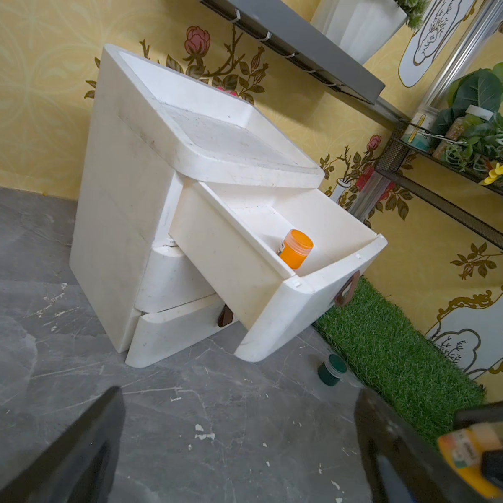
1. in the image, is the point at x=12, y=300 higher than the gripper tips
Yes.
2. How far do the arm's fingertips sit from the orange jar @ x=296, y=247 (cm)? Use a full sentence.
From the fingertips, the distance to the orange jar @ x=296, y=247 comes to 24.9 cm.
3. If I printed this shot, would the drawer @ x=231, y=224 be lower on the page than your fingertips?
No.
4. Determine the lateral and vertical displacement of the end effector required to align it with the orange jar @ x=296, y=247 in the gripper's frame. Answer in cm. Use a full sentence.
In the gripper's frame, pointing the fingers straight at the orange jar @ x=296, y=247 calls for a shift of 7.1 cm to the right and 6.4 cm down.
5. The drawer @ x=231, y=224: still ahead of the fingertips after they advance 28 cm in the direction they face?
no
